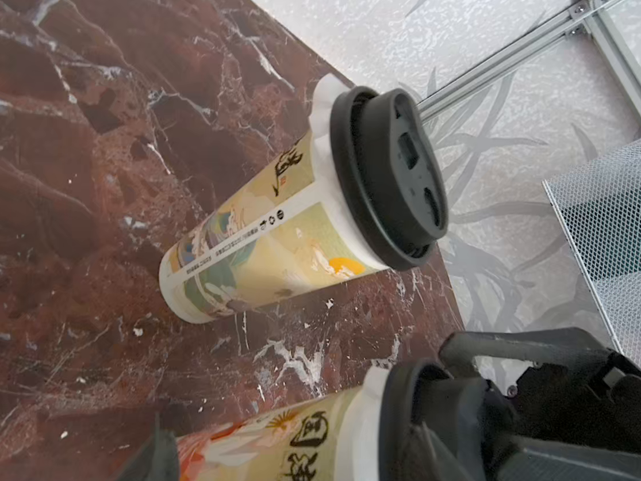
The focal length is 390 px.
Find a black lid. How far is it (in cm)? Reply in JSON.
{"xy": [386, 165], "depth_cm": 16.2}
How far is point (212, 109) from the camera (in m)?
0.384
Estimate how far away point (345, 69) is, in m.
0.732
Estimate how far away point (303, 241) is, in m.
0.190
